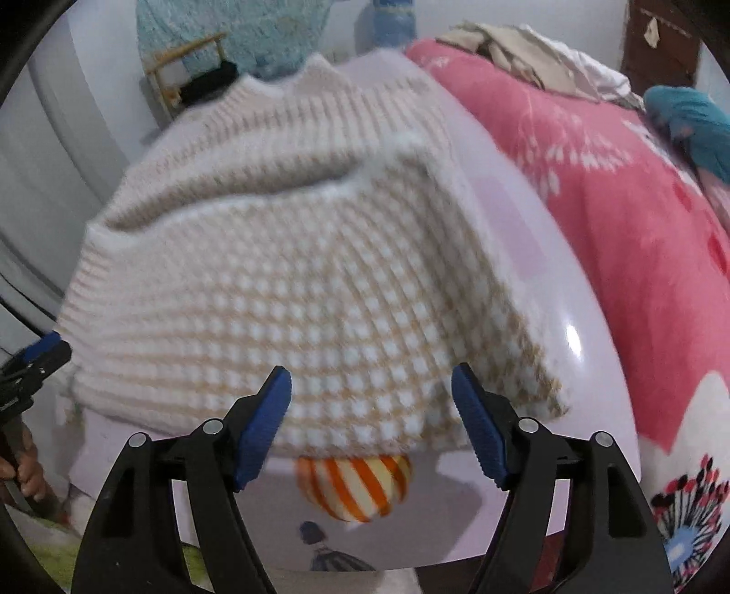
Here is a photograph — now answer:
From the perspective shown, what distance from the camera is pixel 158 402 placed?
0.111 m

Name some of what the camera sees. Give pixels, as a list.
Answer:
- pink patterned blanket [616, 229]

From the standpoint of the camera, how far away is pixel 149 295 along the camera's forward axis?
13.4 centimetres

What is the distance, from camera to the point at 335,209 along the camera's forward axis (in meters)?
0.165

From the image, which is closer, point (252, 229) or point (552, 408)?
point (552, 408)

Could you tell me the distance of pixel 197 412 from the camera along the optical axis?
112mm

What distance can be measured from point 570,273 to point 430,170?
0.363 feet

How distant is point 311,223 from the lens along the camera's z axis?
0.521ft

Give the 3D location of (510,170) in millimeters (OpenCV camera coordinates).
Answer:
(106, -98, 183)

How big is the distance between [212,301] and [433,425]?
126 mm

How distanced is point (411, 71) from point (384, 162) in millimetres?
326

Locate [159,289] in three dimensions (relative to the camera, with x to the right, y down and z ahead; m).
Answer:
(-0.135, -0.004, 0.136)

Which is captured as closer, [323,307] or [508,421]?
[508,421]

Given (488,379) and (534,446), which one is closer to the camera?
(534,446)

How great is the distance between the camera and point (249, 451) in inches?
2.61

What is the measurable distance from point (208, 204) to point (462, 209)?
0.168 metres

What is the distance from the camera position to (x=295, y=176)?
0.173 metres

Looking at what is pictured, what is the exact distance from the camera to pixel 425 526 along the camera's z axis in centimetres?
9.6
